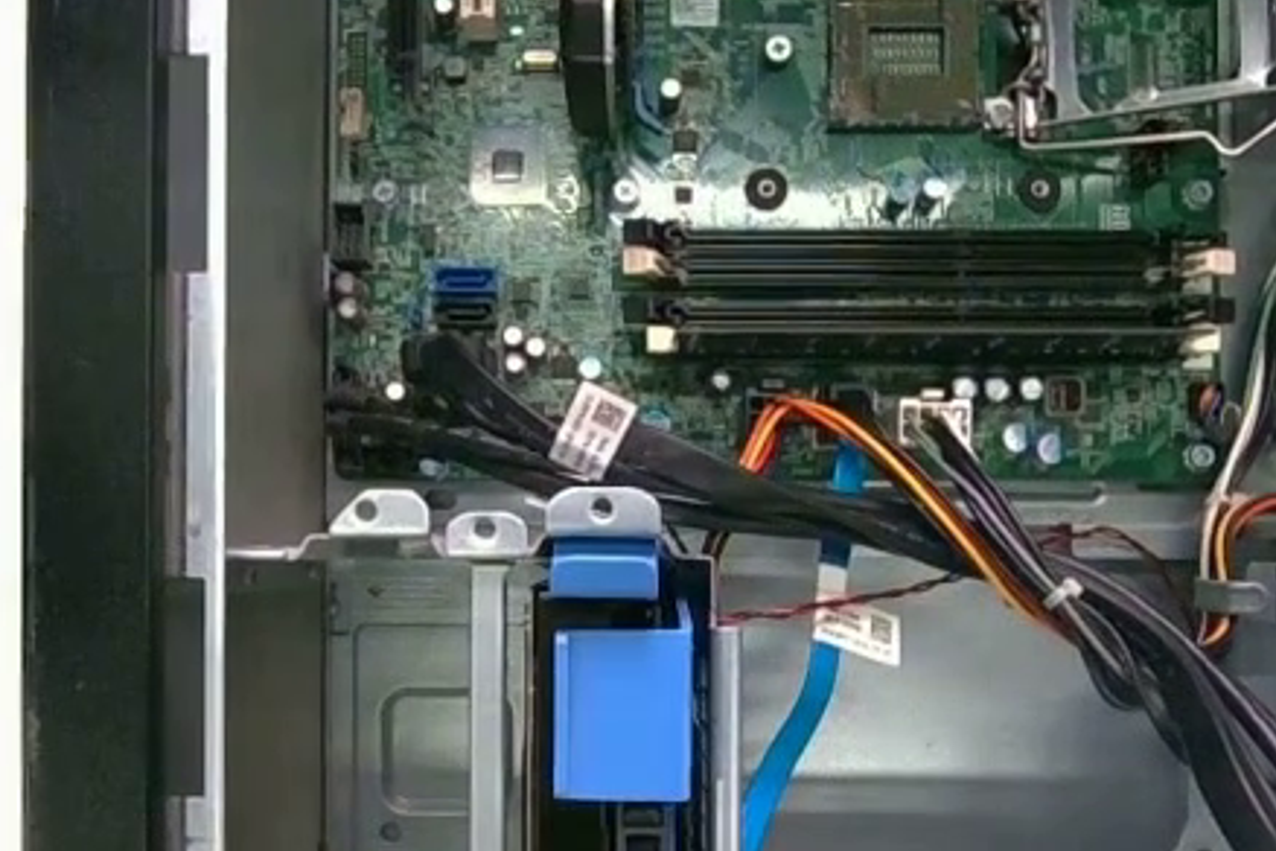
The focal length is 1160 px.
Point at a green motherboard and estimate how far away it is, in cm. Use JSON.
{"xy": [790, 138], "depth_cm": 32.1}
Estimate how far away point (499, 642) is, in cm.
18.2
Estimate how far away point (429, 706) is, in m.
0.34
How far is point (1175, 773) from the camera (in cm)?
33.4
